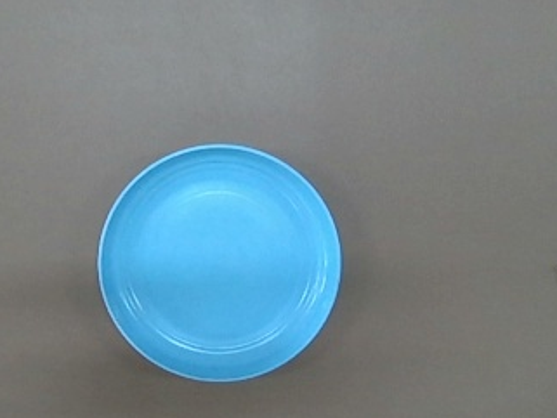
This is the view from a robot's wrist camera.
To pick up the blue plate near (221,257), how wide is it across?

0.195 m

